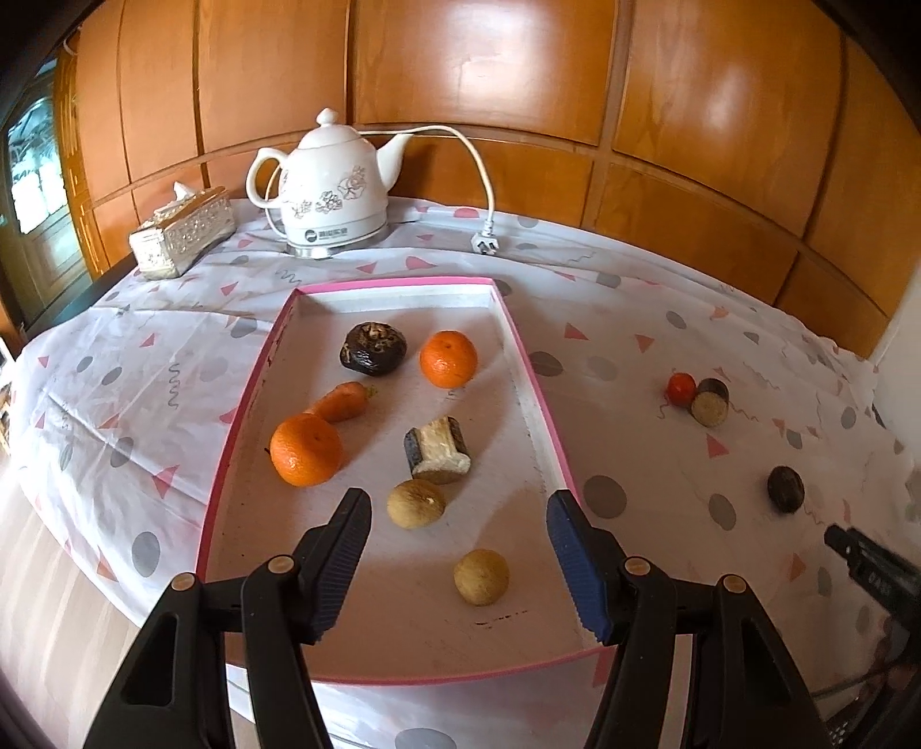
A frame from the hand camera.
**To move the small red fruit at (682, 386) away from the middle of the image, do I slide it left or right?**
right

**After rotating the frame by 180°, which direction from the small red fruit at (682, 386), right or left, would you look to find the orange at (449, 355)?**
right

